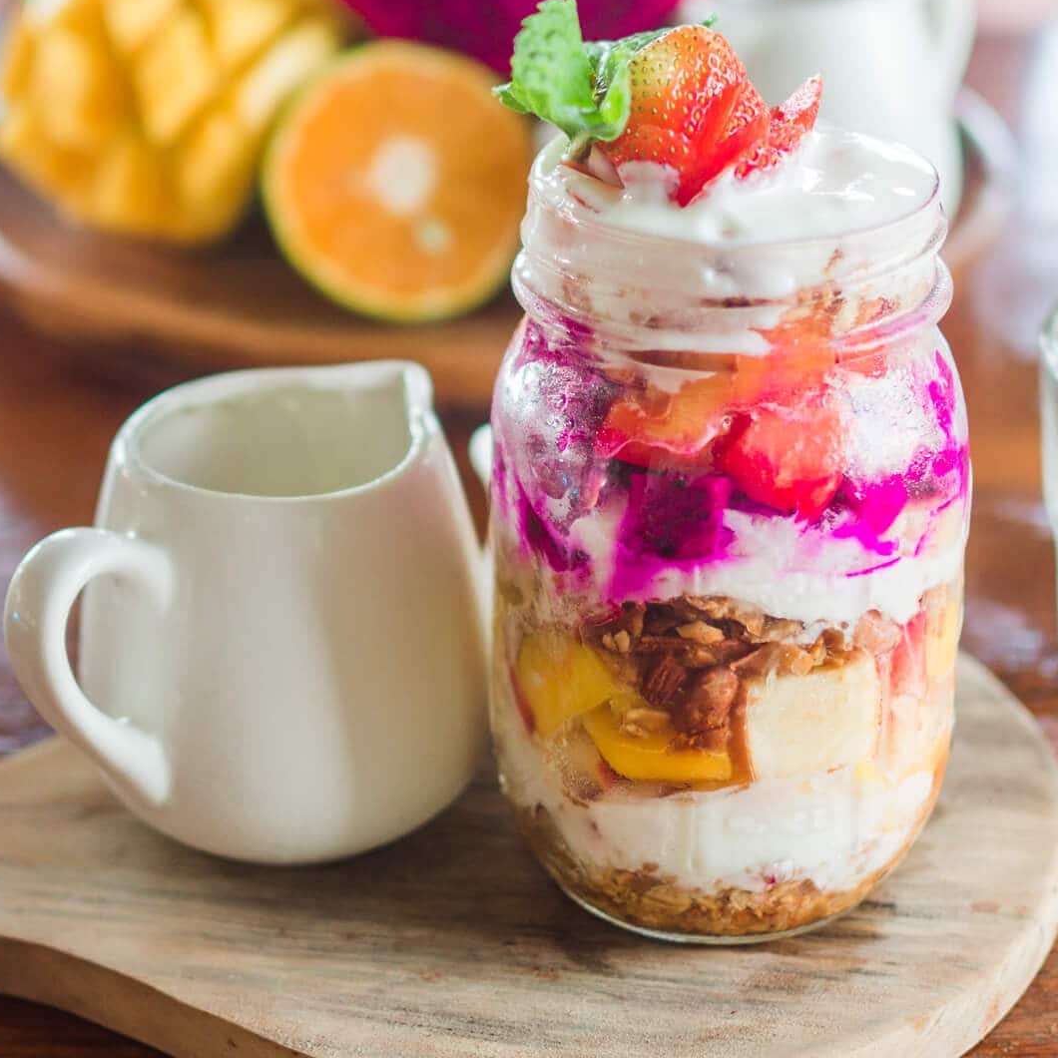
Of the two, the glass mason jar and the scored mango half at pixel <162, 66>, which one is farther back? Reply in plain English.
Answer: The scored mango half.
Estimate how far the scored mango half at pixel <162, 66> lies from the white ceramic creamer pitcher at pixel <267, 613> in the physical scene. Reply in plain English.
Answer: Approximately 225 mm.
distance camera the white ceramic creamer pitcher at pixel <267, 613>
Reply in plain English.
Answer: Around 491 mm.
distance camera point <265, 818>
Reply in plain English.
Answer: 497 mm or so.
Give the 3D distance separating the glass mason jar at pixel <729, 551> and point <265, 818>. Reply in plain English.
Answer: It comes to 96 mm.
